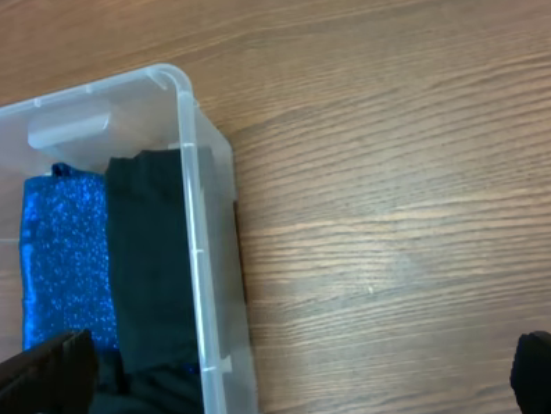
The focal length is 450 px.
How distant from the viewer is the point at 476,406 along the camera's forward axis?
0.38 metres

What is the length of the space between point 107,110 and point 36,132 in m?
0.08

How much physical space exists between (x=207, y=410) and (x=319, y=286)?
163 millimetres

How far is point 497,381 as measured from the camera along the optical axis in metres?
0.37

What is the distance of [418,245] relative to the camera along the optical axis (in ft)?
1.35

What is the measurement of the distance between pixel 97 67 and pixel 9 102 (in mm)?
131

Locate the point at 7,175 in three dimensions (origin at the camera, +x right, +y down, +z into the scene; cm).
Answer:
(-29.0, -3.5, 50.4)

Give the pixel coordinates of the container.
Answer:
(211, 232)

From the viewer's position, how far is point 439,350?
0.39m

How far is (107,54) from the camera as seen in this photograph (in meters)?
0.55

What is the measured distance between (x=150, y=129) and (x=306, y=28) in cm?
19.9

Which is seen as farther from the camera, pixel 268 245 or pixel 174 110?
pixel 268 245

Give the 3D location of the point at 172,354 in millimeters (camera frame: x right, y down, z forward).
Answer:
(-85, 124, 389)

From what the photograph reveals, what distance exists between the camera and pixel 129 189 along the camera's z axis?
1.343 ft

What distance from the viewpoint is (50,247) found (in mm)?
449

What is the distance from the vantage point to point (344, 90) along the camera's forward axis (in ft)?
1.50

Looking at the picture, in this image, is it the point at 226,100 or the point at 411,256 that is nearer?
the point at 411,256

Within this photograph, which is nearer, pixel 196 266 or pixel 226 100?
pixel 196 266
